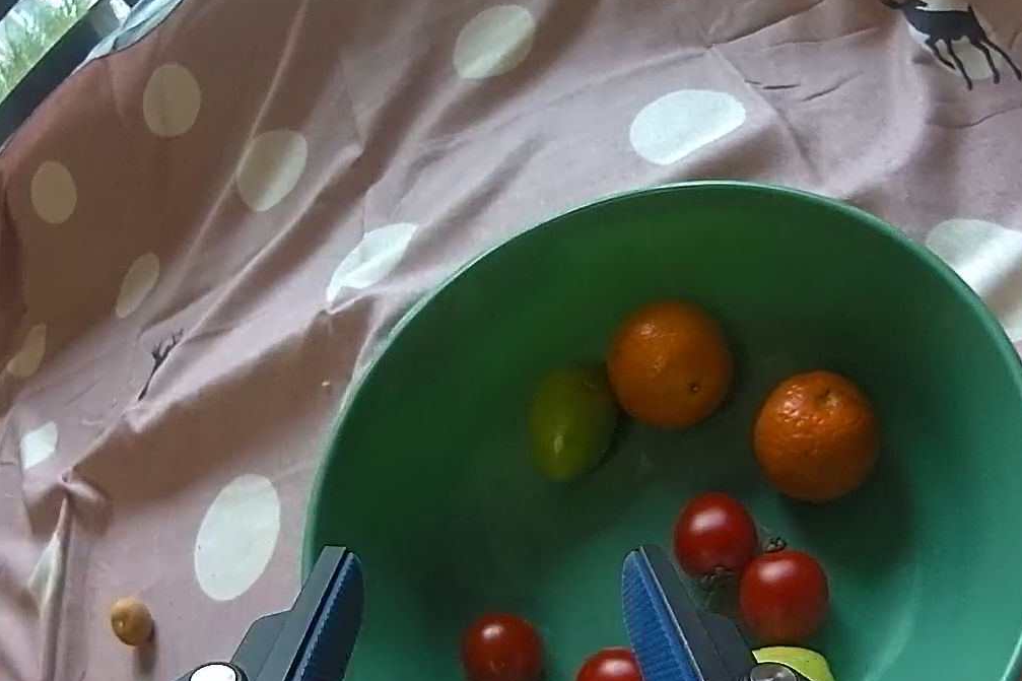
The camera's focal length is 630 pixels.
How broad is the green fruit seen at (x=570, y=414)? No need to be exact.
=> Just about 32 mm.
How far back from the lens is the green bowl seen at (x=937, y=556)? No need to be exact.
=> Around 150 mm.
